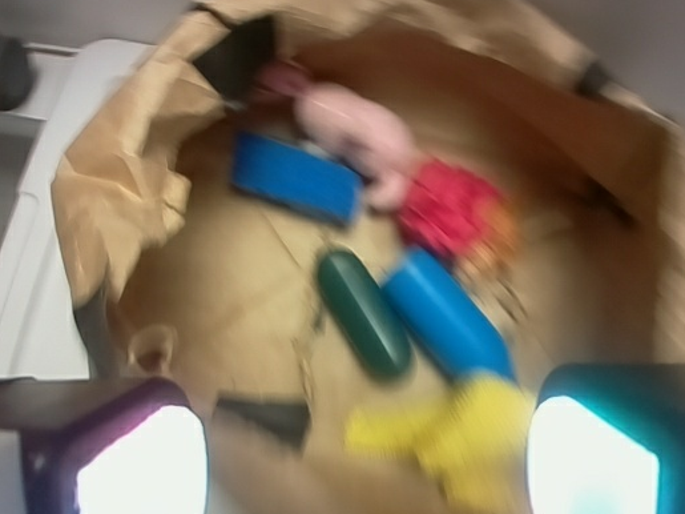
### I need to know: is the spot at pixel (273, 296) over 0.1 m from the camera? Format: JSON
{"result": true}

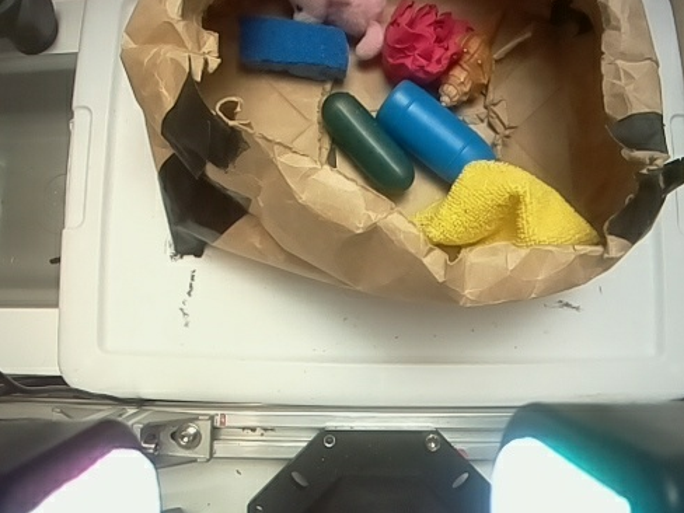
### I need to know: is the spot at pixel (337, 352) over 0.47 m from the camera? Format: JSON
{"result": false}

